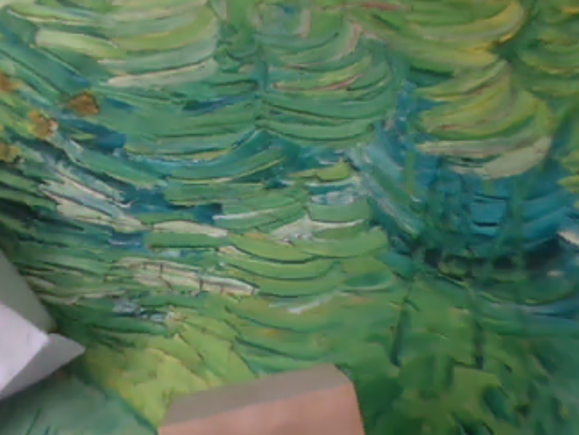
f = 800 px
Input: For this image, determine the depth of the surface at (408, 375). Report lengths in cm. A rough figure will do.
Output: 37 cm
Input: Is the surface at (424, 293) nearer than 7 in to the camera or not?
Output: nope
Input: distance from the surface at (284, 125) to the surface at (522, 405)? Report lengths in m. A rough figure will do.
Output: 0.17 m
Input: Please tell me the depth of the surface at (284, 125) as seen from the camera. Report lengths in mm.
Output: 362 mm
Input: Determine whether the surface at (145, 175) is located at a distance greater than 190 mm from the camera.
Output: yep
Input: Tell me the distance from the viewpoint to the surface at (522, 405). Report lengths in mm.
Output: 368 mm
